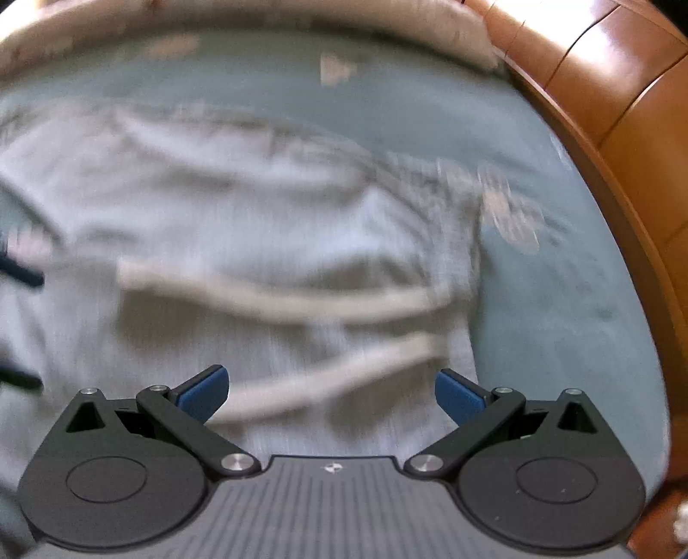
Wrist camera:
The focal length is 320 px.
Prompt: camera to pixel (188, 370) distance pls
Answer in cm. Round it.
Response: 20 cm

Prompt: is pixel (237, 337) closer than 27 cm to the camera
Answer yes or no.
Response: yes

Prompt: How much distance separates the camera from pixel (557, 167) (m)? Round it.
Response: 0.44 m

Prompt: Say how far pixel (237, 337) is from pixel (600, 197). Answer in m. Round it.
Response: 0.62 m

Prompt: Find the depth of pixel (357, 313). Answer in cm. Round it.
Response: 23 cm

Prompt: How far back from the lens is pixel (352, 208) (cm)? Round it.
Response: 28 cm

